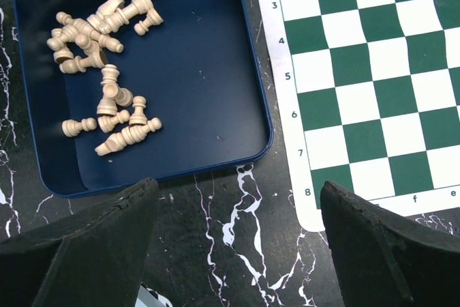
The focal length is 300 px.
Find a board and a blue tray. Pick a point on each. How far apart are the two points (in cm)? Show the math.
Board: at (404, 59), depth ≈ 28.1 cm
Blue tray: at (187, 65), depth ≈ 28.6 cm
Gap in the image plane ≈ 20.9 cm
Depth gap = 28.6 − 28.1 = 0.5 cm
Distance = √(gap in the image plane² + depth gap²) = √(20.9² + 0.5²) = 20.9 cm
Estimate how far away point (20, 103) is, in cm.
28.9
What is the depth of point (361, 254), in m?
0.098
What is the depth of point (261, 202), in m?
0.277
